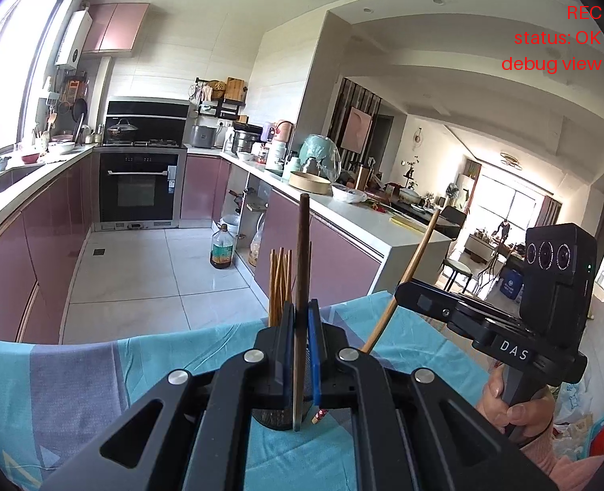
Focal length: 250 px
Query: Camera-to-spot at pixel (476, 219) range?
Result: 4.70 m
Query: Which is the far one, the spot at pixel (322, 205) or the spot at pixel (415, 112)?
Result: the spot at pixel (415, 112)
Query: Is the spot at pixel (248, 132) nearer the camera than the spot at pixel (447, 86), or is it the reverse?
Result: the spot at pixel (248, 132)
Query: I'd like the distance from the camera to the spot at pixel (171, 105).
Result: 1.91 m
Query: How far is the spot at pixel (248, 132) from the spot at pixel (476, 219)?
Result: 5.38 m
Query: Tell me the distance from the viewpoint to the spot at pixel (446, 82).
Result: 1.94 m
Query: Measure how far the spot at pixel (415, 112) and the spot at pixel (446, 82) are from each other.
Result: 1.79 m
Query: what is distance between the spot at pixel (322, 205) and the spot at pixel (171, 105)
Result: 2.06 m
